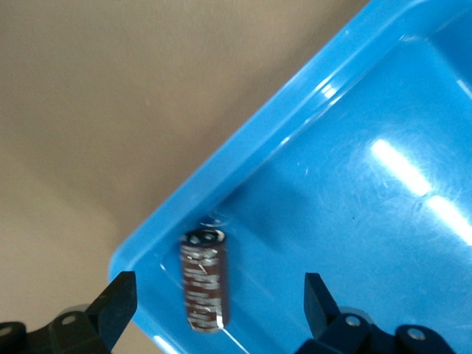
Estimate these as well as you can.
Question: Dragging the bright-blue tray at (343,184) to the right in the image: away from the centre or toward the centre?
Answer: away from the centre

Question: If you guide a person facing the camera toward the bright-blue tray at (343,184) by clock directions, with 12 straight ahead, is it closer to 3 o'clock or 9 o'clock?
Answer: 9 o'clock

